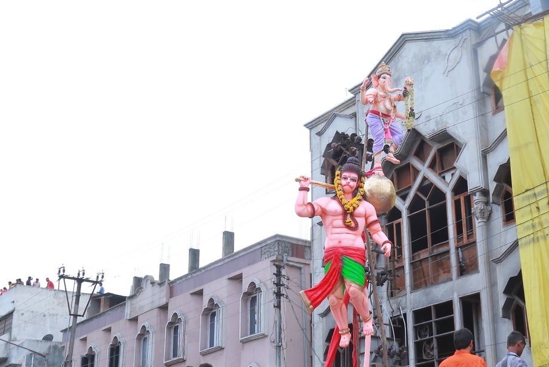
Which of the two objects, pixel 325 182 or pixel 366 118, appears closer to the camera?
pixel 366 118

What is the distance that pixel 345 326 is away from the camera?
43.8 ft

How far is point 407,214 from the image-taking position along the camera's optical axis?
2273 cm

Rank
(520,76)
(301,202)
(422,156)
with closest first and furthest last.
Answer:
(301,202) → (520,76) → (422,156)

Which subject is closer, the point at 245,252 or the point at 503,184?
the point at 503,184

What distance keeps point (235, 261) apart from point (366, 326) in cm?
1575

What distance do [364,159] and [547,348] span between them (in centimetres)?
556

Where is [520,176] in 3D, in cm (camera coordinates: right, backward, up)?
(549, -1831, 15)

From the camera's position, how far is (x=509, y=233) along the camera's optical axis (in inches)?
765

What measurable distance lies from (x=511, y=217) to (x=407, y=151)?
4191mm

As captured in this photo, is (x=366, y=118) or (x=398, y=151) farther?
(x=398, y=151)

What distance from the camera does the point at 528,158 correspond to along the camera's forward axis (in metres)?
18.2

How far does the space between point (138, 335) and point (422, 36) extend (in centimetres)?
1705

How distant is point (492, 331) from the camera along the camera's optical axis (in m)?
19.3

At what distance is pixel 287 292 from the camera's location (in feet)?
87.0

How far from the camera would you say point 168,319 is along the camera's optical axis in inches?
1243

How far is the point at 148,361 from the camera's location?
31780 mm

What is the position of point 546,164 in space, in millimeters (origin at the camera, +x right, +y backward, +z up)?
(5884, -17738, 407)

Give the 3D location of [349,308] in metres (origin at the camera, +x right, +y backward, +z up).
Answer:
(2.15, -23.92, -3.59)

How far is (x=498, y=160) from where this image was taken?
20021 millimetres

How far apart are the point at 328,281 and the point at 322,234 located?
12.0 m

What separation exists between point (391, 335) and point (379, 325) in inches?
81.2

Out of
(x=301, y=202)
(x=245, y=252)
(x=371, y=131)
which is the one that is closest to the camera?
(x=301, y=202)
